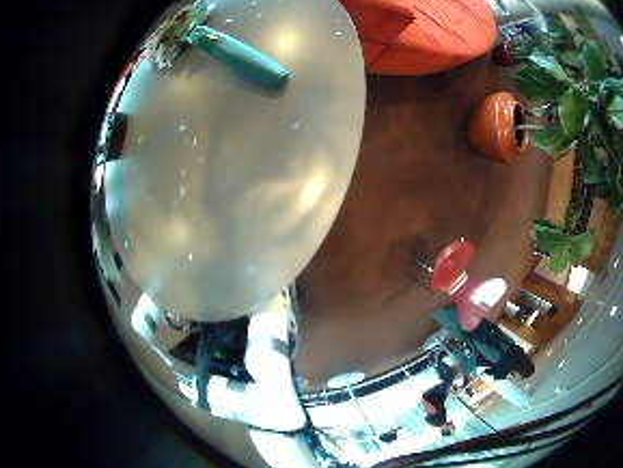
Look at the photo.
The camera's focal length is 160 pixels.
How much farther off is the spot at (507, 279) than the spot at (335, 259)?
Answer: My estimate is 0.68 metres.
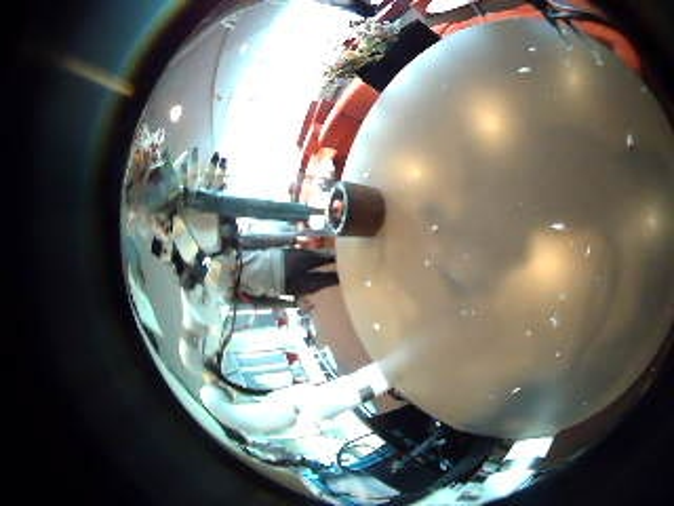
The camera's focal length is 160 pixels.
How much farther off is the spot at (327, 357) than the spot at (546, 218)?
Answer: My estimate is 2.53 metres.
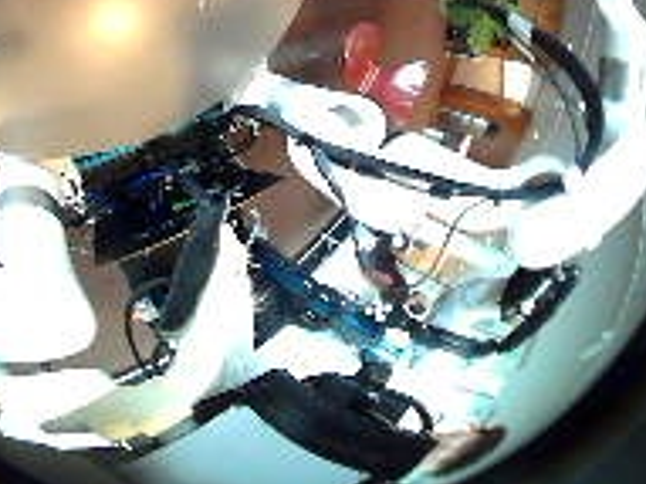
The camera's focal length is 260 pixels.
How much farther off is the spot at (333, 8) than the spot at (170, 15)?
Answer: My estimate is 1.13 metres.
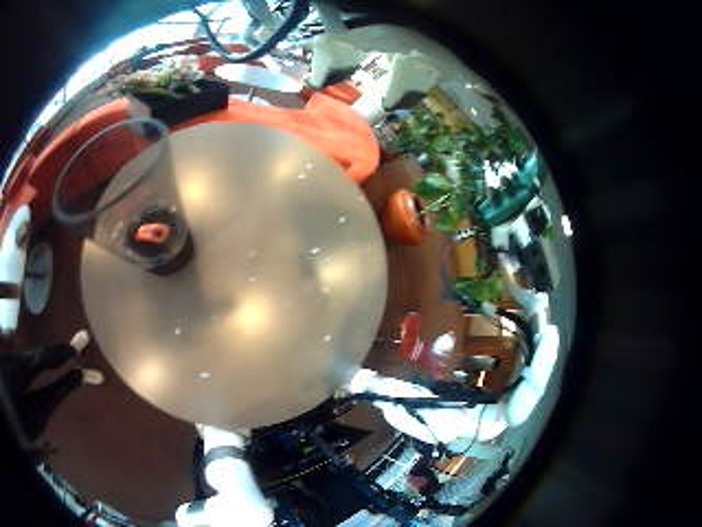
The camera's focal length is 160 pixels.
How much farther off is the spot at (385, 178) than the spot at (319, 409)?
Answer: My estimate is 1.57 metres.
